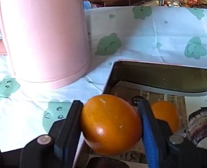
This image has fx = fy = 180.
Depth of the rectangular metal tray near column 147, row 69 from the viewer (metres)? Approximately 0.224 metres
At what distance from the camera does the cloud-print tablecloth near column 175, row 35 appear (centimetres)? Approximately 34.3 centimetres
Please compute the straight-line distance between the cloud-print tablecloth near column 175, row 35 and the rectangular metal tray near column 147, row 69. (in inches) Approximately 6.7 inches
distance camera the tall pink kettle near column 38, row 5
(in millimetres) Approximately 194 millimetres
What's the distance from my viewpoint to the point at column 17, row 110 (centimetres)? Approximately 22.2 centimetres
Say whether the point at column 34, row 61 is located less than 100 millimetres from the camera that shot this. No
